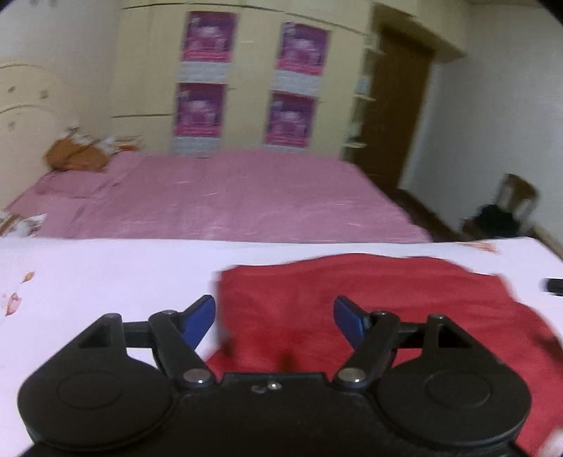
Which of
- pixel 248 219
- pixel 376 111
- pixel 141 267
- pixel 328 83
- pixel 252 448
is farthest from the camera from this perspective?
pixel 376 111

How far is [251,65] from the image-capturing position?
168.8 cm

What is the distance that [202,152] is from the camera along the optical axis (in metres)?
2.015

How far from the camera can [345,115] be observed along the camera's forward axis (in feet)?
6.667

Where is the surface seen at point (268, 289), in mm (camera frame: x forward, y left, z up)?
(241, 8, -44)

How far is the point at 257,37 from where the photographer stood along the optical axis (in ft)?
5.104

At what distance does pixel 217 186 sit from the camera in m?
1.136

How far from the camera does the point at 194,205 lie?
96.9cm

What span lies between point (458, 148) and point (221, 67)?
8.087 ft

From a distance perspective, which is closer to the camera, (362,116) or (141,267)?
(141,267)

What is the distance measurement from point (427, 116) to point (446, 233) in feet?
4.769

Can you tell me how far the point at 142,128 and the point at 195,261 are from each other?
2044 mm

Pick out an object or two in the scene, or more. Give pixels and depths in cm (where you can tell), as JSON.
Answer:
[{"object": "pink cover", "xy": [229, 197], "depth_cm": 106.7}, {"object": "orange cloth", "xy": [76, 156], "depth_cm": 104.0}, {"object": "brown door", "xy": [401, 105], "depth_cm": 246.6}, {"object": "chair", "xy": [510, 207]}, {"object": "white floral-print sheet", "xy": [88, 274], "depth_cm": 22.9}, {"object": "red garment", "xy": [369, 302]}]

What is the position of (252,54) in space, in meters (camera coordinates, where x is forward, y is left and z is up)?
(1.637, 0.192, 1.447)

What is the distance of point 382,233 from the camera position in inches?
41.13

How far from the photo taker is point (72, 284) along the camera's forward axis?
212mm

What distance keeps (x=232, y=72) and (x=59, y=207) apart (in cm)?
159.2

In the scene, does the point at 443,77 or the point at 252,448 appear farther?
the point at 443,77
